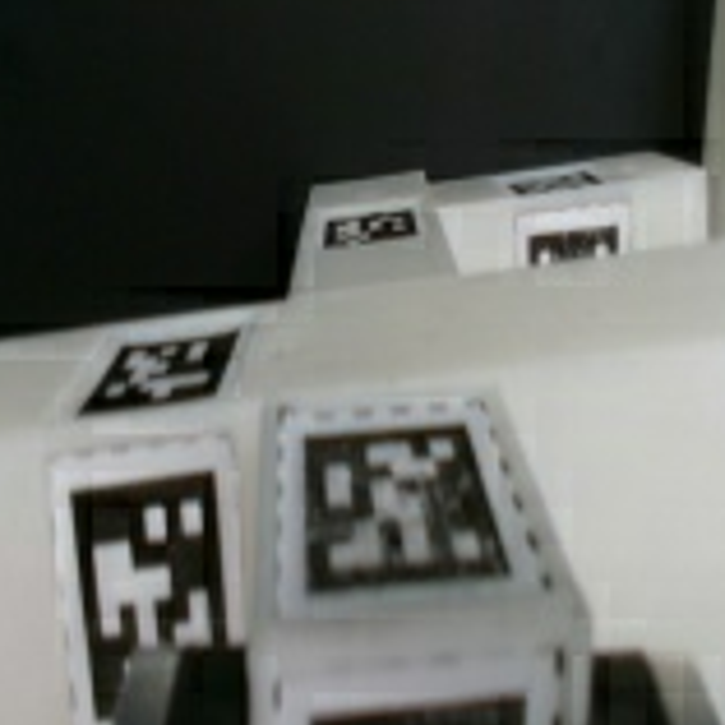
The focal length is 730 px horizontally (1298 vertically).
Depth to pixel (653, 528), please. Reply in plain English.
The picture puts pixel (653, 528) at a depth of 0.106 metres.

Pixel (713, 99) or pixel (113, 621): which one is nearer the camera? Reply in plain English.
Of the two, pixel (713, 99) and pixel (113, 621), the one nearest the camera is pixel (113, 621).

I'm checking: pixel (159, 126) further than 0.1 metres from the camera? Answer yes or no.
Yes

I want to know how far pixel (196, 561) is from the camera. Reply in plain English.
Pixel (196, 561) is at a depth of 0.103 metres.

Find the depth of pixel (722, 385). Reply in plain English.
The range from the camera to pixel (722, 385) is 0.102 metres.

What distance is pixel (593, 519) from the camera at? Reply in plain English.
From the viewpoint of this photo, pixel (593, 519) is 0.106 metres away.

